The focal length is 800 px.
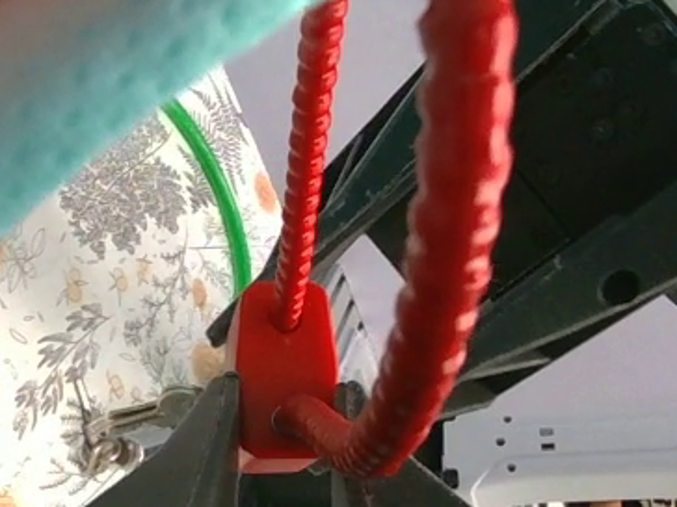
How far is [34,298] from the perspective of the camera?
1.387 ft

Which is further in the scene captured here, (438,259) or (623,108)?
(623,108)

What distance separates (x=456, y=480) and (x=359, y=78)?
0.400 metres

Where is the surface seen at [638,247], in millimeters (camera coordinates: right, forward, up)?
(68, 186, 1)

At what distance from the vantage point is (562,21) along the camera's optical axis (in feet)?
0.615

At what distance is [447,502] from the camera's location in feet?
0.288

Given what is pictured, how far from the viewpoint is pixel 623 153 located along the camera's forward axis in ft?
0.653

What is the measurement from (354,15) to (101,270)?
0.378m

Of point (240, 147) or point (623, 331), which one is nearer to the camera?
point (240, 147)

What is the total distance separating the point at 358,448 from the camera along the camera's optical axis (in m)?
0.087

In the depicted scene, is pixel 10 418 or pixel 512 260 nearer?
pixel 512 260

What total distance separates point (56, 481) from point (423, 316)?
0.389 m

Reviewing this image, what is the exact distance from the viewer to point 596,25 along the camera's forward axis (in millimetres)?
191

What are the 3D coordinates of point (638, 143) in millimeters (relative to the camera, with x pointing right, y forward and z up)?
(72, 197, 26)

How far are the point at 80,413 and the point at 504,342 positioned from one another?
317mm

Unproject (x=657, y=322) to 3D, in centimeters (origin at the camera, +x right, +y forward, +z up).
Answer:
(31.1, 79.3, -6.8)

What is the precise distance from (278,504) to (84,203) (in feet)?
0.852

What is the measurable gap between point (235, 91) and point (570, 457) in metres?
0.438

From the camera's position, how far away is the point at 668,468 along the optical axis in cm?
48.6

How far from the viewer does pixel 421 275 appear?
6.6cm

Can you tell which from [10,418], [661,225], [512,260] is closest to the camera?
[661,225]

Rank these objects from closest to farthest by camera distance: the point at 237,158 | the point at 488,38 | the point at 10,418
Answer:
1. the point at 488,38
2. the point at 10,418
3. the point at 237,158

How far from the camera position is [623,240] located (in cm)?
18.7
